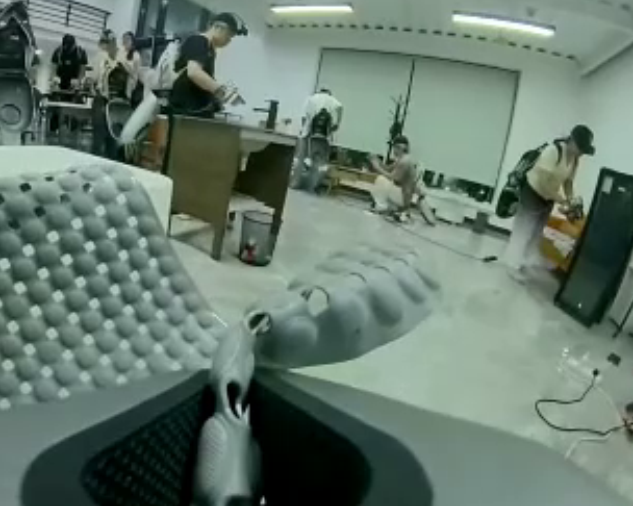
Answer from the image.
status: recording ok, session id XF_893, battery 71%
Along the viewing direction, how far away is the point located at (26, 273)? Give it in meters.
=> ~0.208 m
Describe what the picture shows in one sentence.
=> A wide-angle view over a bumpy grey surface and a grey gripper part, with several people, some wearing backpacks, busy around a white-walled room with a desk and a waste bin.
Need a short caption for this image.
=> People working in a bright room
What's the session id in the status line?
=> The session id is XF_893.
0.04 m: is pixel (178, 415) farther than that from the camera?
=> yep
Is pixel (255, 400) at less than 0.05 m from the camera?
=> nope
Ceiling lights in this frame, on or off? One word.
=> On
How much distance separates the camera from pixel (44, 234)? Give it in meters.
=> ~0.224 m
